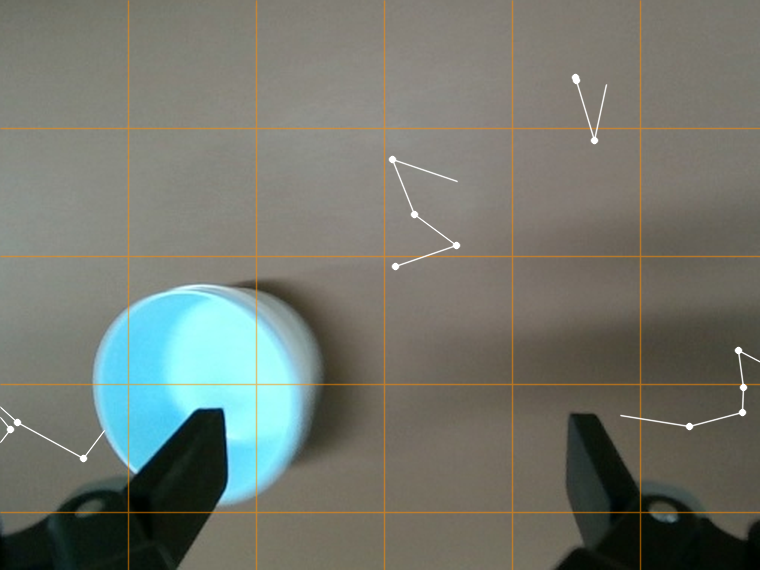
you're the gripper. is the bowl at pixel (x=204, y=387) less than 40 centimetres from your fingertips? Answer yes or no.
Yes

